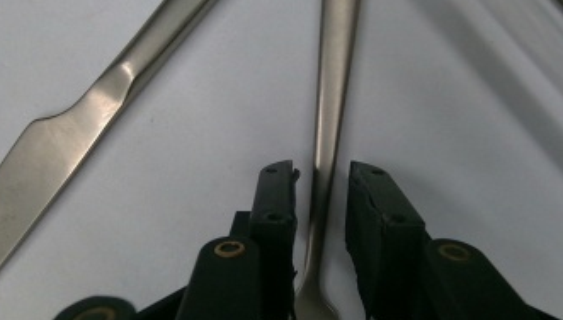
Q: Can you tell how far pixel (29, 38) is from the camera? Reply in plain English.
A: Around 11.7 centimetres.
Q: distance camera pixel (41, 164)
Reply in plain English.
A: 11.9 centimetres from the camera.
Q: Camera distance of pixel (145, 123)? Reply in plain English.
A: About 11.7 centimetres.
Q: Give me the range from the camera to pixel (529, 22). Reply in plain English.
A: It's about 11.1 centimetres away.
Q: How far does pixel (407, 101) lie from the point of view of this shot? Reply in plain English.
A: It's about 11.5 centimetres away.
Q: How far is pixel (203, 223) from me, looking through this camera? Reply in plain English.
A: Roughly 11.8 centimetres from the viewpoint.
